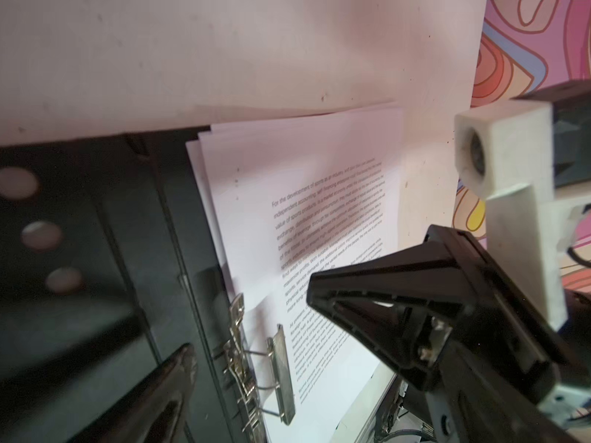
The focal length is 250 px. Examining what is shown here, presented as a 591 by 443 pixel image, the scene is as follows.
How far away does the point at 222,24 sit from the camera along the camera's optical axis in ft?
0.361

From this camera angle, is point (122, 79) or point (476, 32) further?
point (476, 32)

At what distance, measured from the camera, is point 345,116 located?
0.183m

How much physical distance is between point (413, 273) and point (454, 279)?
0.020 m

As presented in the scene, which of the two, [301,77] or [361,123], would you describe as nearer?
[301,77]

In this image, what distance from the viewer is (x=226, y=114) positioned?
11.9 centimetres

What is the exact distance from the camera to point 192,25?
10.3 cm

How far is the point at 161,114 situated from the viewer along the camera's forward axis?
0.101m

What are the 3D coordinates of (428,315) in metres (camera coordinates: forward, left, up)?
(0.135, -0.076, -0.050)

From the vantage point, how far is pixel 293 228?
0.166 metres

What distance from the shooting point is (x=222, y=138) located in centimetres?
12.0

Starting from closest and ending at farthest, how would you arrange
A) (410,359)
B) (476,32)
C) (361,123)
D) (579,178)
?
1. (579,178)
2. (410,359)
3. (361,123)
4. (476,32)

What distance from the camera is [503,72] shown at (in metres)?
0.469

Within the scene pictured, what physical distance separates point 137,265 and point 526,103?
164 mm

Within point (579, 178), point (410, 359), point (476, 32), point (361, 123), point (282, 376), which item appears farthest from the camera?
point (476, 32)

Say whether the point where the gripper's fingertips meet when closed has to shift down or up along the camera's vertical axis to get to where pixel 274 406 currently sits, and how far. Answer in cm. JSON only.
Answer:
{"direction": "down", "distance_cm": 7.8}

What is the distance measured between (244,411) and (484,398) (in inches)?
5.77

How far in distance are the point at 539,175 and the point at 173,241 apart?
5.90 inches

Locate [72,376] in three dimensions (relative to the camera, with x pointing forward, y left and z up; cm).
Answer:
(9.7, 7.9, -5.2)

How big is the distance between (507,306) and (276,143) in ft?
0.469

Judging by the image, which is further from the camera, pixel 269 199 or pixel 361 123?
pixel 361 123

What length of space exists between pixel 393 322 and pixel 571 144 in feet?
0.391

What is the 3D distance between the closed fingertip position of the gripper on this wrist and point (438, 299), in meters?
0.069

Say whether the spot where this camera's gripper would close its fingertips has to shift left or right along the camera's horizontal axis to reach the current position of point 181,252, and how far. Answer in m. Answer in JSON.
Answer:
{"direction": "left", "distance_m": 0.058}

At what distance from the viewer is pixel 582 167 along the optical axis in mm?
84

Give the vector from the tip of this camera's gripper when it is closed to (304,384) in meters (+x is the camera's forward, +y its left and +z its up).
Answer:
(0.117, -0.001, -0.079)

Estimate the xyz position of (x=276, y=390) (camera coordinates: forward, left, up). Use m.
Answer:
(0.176, 0.012, -0.110)
